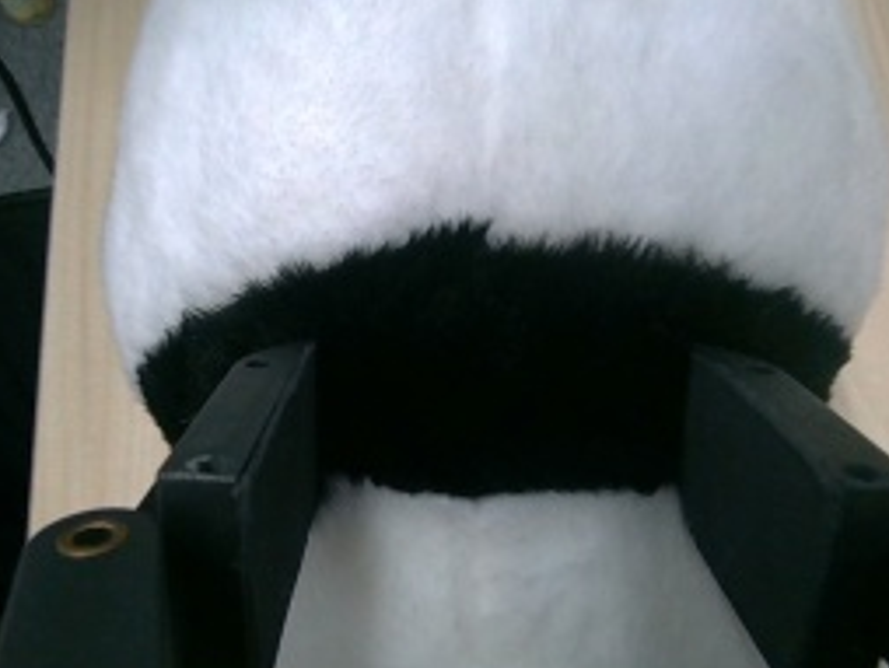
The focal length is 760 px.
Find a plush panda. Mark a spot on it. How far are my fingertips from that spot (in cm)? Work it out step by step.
Where the fingertips would meet: at (482, 401), depth ~ 11.2 cm
Plush panda: at (502, 169), depth ~ 8.2 cm
Forward = object depth - fingertip depth = 8.2 - 11.2 = -3.0 cm
Right of the fingertips ~ 0.0 cm
Down from the fingertips ~ -2.7 cm
Straight-line distance = sqrt(forward**2 + right**2 + down**2) = sqrt((-3.0)**2 + 0.0**2 + (-2.7)**2) = 4.0 cm
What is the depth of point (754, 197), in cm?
8.6
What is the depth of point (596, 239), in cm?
8.3
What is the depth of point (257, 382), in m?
0.084
